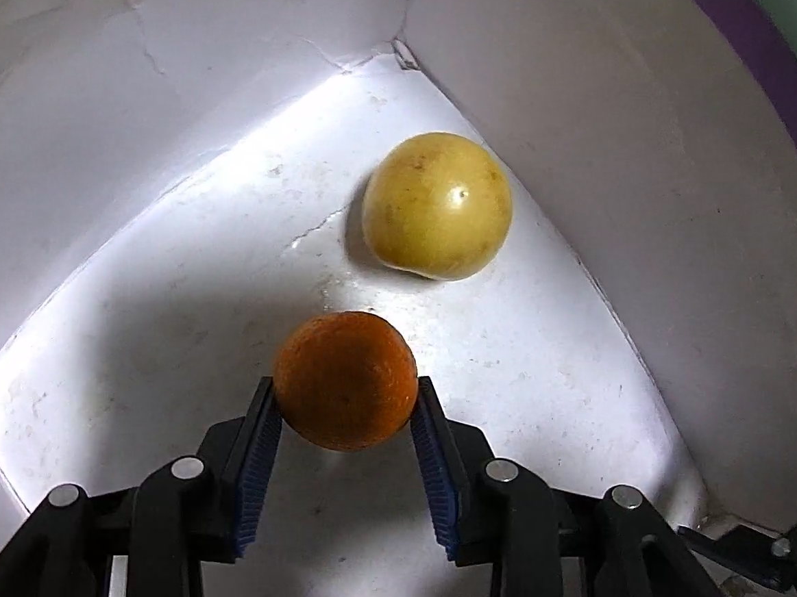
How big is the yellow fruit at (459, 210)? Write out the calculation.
Real size: about 4.1 cm
Opposite edges: (367, 185), (510, 224)
Apparent size = sqrt((510 - 367)^2 + (224 - 185)^2) = 148 px
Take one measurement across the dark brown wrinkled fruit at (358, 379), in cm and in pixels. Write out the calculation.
Real size: about 3.5 cm
Opposite edges: (275, 393), (416, 370)
Apparent size = sqrt((416 - 275)^2 + (393 - 370)^2) = 143 px
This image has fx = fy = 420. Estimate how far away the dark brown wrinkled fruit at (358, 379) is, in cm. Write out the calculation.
Depth = focal length * real size / apparent size = 420 * 3.5 / 143 = 10.3 cm
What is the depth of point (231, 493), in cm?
6.9
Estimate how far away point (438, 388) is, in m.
0.136
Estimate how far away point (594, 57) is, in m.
0.085
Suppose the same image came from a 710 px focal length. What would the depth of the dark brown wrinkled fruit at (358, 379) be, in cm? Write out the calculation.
Depth = focal length * real size / apparent size = 710 * 3.5 / 143 = 17.4 cm
